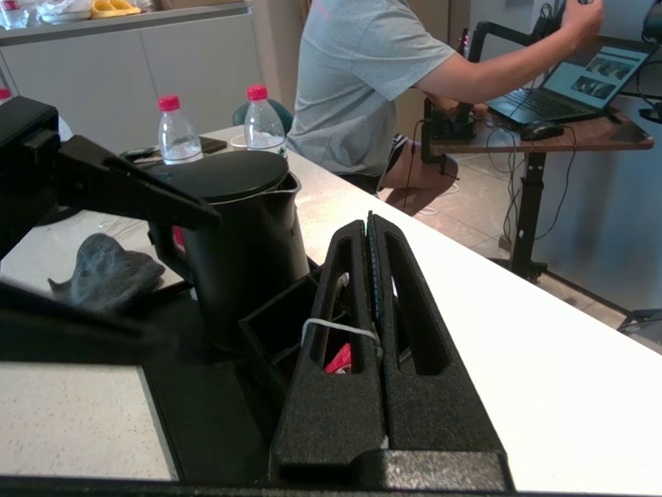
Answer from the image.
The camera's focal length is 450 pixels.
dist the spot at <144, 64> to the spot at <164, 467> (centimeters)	197
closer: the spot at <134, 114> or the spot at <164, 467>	spot at <164, 467>
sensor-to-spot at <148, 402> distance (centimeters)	44
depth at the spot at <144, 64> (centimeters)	194
